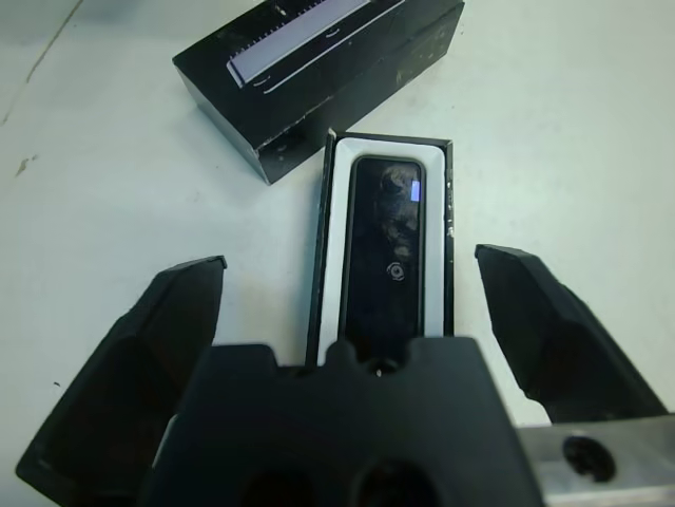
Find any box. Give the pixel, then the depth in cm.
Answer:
column 325, row 269, 11cm
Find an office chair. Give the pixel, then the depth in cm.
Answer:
I don't see the office chair anywhere in the frame.
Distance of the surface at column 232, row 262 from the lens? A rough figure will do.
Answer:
13cm
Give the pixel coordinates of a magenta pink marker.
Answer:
I can't spot any magenta pink marker.
